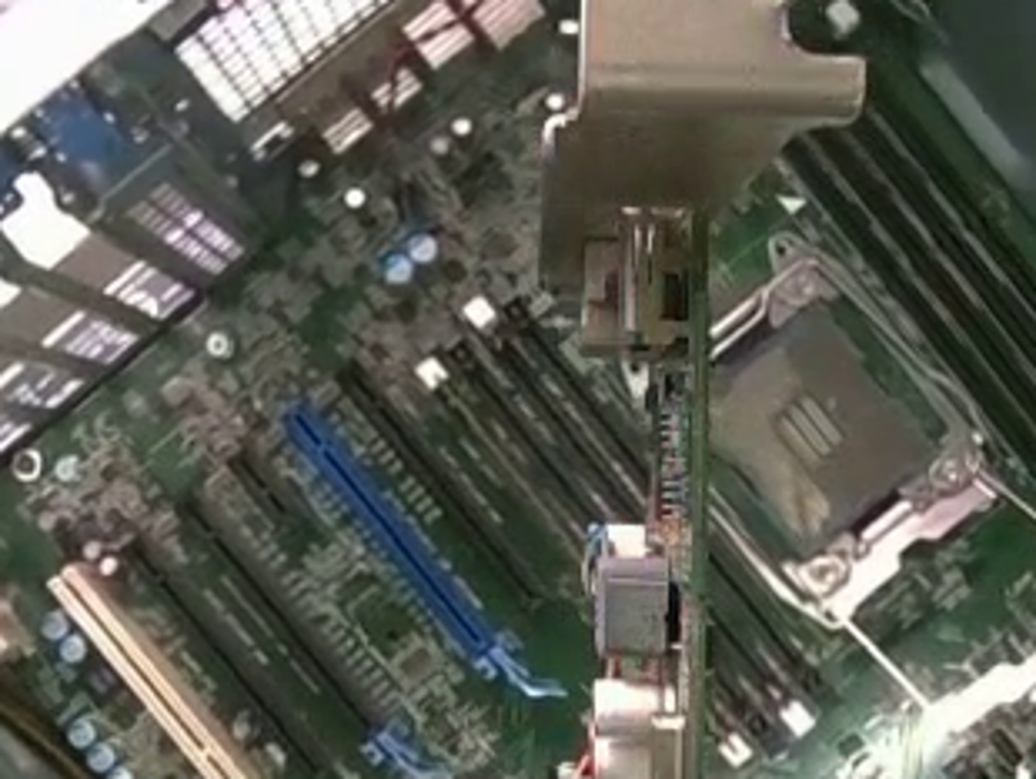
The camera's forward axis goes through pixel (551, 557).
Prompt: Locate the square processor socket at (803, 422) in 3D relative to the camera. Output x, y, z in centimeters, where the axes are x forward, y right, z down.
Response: (39.1, 7.4, -4.0)

